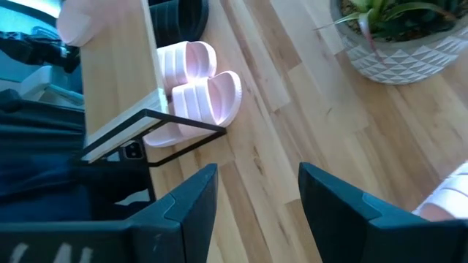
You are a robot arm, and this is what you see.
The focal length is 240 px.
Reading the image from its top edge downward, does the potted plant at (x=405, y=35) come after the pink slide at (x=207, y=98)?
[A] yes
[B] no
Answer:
B
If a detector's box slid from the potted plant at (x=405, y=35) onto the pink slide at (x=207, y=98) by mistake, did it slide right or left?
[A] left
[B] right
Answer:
A
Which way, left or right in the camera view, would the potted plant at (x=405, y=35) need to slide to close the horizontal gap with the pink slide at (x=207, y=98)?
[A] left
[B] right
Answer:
A
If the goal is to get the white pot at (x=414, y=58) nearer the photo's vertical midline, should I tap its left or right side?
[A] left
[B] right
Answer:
B
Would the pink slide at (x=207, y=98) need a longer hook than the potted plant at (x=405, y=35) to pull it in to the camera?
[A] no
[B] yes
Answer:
B
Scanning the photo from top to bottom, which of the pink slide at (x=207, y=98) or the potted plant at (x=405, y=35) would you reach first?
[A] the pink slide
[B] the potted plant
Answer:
B
